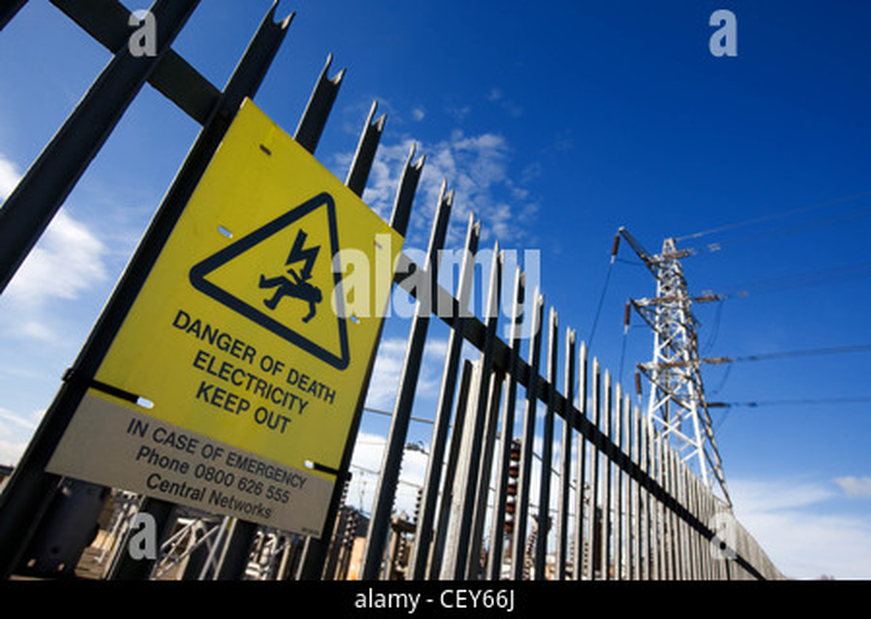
From end to end, how long is the white lower panel of sign (centimeters)? Answer in JSON. -> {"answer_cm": 43.2}
What's the camera depth reading for the white lower panel of sign (centimeters)? Answer in JSON. -> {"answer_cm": 87.1}
